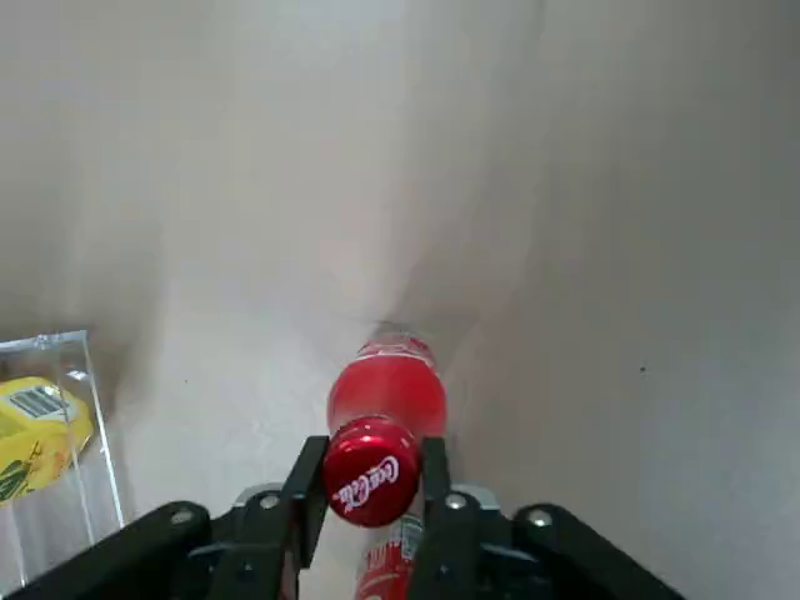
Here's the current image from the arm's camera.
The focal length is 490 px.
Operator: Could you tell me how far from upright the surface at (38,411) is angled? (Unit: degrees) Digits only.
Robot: 1
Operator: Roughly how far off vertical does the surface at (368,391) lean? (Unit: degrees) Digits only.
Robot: 17
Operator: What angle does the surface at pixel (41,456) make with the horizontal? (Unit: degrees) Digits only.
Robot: 88
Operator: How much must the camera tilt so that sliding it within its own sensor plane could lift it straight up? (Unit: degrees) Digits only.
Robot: 87
